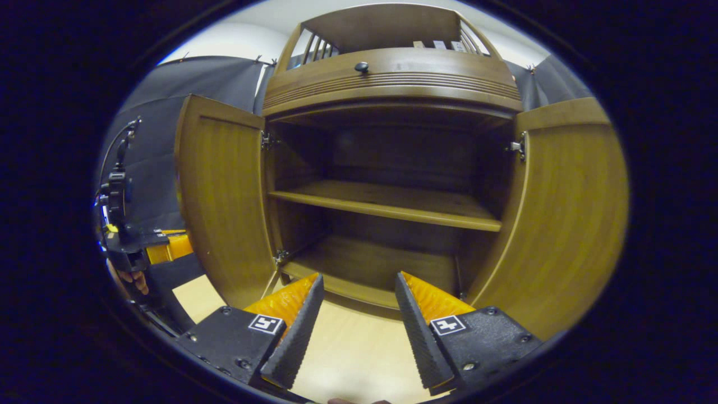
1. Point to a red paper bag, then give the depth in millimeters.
not in this picture
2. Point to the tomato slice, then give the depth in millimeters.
no tomato slice in this image
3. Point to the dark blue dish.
no dark blue dish visible
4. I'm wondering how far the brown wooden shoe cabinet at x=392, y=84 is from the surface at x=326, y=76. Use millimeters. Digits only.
142
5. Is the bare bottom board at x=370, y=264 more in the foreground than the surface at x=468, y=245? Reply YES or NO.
NO
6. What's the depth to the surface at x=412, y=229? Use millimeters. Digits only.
635
